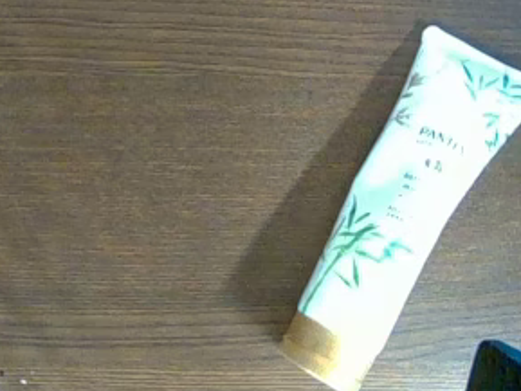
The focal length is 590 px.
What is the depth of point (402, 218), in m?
0.318
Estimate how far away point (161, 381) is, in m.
0.351
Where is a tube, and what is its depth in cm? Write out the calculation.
Position in the image: (467, 98)
Edges: (321, 380), (488, 56)
Size in the image = √((488 - 321)² + (380 - 56)²) = 365 px
Actual size ≈ 21.2 cm
Depth = focal length · actual size / size in the image = 590 · 21.2 / 365 = 34.3 cm
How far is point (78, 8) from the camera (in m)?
0.358
